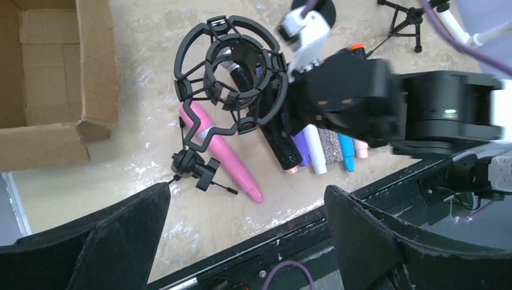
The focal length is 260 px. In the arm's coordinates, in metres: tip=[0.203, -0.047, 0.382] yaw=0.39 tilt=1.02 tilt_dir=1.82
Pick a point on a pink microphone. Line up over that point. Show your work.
Pink microphone: at (221, 150)
Where the gripper would land: (211, 188)
Offset right in the picture ≈ 0.014 m
Offset up in the picture ≈ 0.070 m
Picture right, in the arm's axes = (cos(yaw), sin(yaw)) = (cos(0.39), sin(0.39)) = (0.925, 0.380)
Picture up, in the arm's axes = (-sin(yaw), cos(yaw)) = (-0.380, 0.925)
Move = offset right × picture right + offset up × picture up = 0.014 × (0.925, 0.380) + 0.070 × (-0.380, 0.925) = (-0.014, 0.070) m
Target = tip + move = (0.203, -0.047) + (-0.014, 0.070) = (0.189, 0.023) m
Length of the move = √((-0.014)² + 0.070²) = 0.071 m
Already lined up (within 0.02 m)? 0.071 ≥ 0.02, so no
